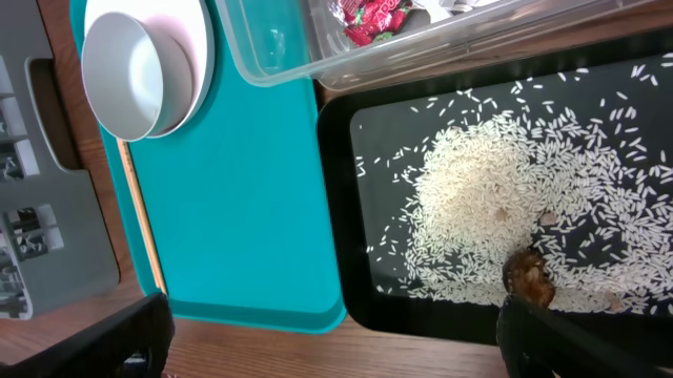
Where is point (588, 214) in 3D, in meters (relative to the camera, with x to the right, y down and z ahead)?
(0.171, 0.018, 0.227)

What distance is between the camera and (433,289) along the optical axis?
11.25 inches

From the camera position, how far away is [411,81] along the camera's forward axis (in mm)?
241

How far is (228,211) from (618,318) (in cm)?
34.5

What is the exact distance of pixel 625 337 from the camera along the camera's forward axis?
0.222 m

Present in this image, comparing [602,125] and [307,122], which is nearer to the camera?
[602,125]

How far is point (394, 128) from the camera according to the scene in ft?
0.893

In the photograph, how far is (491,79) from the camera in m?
0.230

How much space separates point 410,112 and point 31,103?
1.551ft

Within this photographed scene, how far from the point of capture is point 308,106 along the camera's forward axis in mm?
297

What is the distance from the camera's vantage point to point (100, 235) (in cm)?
47.3

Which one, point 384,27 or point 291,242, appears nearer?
point 384,27

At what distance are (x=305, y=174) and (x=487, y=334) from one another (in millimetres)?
198

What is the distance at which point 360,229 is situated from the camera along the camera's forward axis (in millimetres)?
303

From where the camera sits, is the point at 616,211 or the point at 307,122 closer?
the point at 616,211

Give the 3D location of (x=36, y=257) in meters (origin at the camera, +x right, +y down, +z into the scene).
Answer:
(-0.361, 0.086, 0.411)

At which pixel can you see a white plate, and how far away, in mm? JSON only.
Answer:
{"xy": [200, 53], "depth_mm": 333}

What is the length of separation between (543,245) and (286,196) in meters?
0.219
